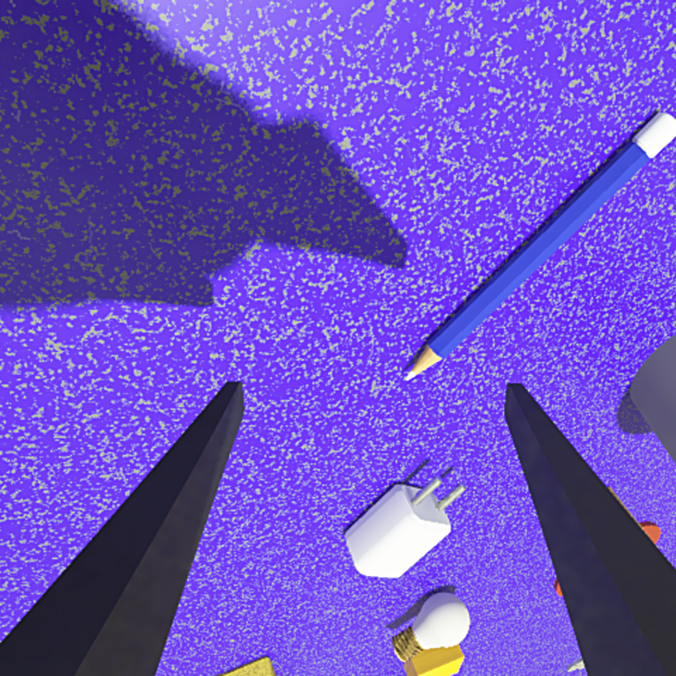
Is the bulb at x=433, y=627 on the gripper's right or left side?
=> right
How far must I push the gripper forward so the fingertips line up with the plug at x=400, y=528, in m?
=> about 0.088 m
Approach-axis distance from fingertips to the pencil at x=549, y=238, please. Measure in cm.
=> about 7.5 cm
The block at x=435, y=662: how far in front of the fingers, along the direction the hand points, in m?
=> about 0.184 m
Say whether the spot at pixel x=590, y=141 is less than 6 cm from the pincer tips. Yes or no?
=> no
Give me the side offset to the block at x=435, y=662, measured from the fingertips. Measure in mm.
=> right by 41 mm
